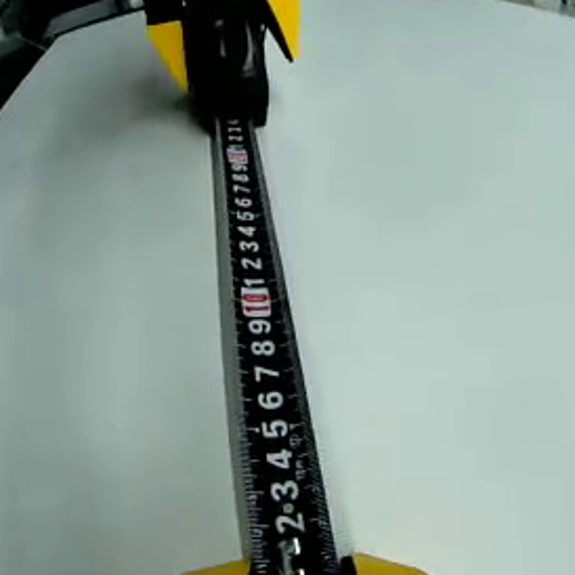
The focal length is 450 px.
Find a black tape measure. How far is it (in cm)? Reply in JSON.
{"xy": [292, 557], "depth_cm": 11.4}
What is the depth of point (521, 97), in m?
0.275
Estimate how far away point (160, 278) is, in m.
0.187
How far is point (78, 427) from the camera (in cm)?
15.1
